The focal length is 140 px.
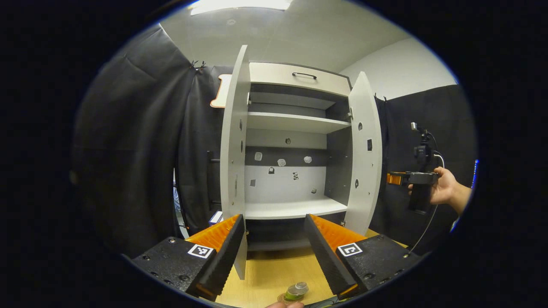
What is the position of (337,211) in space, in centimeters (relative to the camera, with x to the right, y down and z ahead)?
(28.8, 28.2, 52.0)

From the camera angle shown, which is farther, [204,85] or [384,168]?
[384,168]

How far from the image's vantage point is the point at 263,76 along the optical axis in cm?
49.2

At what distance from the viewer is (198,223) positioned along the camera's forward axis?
739mm

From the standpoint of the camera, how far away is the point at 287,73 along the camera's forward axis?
1.659ft

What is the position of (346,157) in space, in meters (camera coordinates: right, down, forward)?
(0.350, 0.005, 0.585)

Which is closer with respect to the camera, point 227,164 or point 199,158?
point 227,164

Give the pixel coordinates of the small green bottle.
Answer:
[295,291]

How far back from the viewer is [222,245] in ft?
0.262

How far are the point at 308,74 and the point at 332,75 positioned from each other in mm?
146

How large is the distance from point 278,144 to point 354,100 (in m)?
0.479

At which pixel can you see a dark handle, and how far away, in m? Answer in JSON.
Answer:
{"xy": [303, 75], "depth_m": 0.513}

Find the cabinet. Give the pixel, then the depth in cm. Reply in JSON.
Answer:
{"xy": [291, 141], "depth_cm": 77.3}

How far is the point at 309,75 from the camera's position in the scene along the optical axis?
0.505m

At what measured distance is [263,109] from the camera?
0.756 metres

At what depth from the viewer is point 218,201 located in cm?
78.9

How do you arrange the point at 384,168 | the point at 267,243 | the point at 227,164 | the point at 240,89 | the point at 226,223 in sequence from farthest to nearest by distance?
the point at 384,168 > the point at 267,243 > the point at 240,89 > the point at 227,164 > the point at 226,223

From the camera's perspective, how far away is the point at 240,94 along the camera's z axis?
29.3 cm

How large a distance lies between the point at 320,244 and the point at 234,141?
0.255 metres

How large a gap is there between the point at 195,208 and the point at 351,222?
898mm
